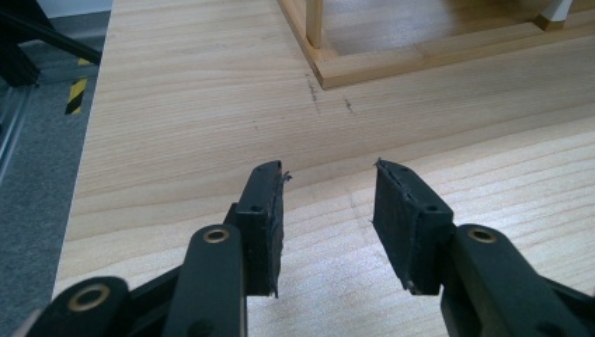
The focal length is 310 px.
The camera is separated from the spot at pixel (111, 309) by 0.053 meters.
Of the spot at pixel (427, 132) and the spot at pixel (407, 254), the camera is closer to the spot at pixel (407, 254).
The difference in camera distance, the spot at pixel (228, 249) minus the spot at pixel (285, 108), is -0.138 meters.
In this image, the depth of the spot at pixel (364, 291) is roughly 0.137 meters.
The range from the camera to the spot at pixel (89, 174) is 0.176 meters.
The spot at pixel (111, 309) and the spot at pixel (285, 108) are 0.167 meters apart.
